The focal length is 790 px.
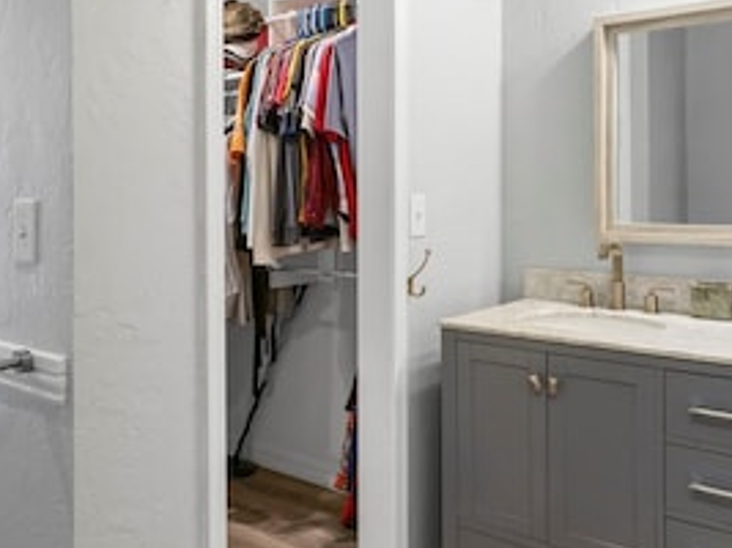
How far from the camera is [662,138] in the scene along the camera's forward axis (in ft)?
7.76

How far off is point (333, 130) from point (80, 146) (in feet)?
3.88

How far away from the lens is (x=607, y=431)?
198 centimetres

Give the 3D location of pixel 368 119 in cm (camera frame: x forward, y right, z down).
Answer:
(226, 1, -46)

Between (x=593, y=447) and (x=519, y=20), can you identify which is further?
(x=519, y=20)

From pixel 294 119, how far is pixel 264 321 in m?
1.10

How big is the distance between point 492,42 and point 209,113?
50.8 inches

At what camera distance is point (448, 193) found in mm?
2450

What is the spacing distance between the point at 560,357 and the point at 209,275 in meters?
0.92

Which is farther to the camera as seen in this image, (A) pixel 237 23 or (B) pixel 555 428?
(A) pixel 237 23

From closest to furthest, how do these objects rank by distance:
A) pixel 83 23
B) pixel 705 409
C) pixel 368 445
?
1. pixel 83 23
2. pixel 705 409
3. pixel 368 445

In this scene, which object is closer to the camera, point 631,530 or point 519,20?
point 631,530

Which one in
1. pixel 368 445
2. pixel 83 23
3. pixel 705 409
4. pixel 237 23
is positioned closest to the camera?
pixel 83 23

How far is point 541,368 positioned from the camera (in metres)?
2.06

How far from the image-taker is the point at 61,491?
1.50 meters

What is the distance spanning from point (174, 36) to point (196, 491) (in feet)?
3.11

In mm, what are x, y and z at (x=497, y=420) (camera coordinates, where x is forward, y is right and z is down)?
(2167, 354, 385)

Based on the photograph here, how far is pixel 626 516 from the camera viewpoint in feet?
6.46

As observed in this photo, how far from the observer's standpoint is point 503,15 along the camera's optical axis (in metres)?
2.62

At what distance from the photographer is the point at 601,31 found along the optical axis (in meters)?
2.37

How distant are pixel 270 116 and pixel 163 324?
1302 mm

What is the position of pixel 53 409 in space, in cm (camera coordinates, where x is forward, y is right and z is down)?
(150, -59, 25)

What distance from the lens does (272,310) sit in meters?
3.35
